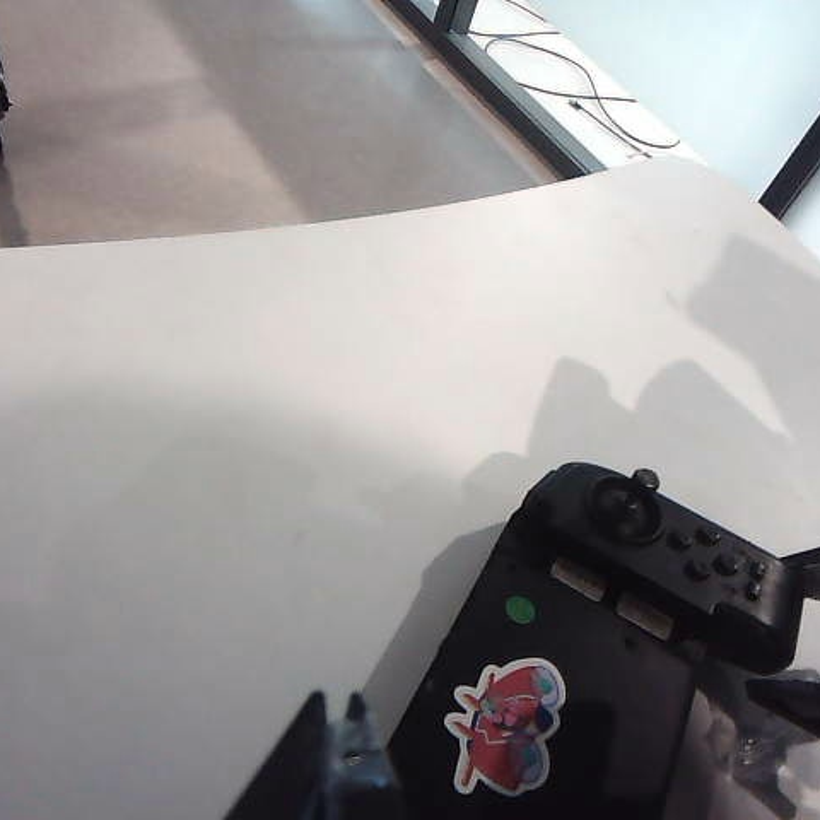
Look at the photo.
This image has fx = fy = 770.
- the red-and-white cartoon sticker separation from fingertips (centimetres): 16.2
